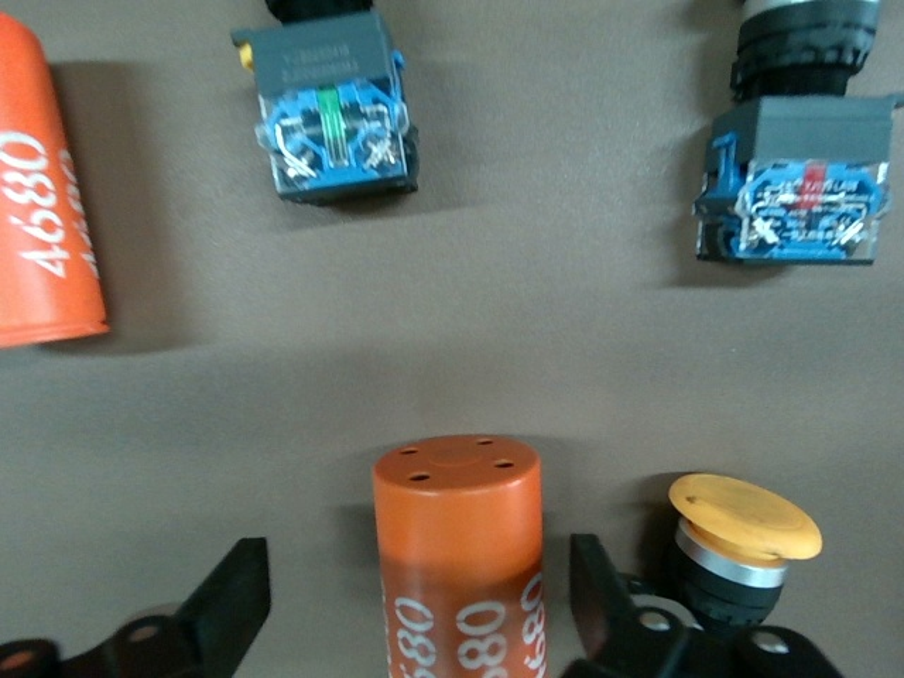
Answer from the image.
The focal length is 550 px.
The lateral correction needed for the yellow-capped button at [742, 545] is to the right.
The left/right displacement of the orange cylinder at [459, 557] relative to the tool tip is 1.1 cm to the right.
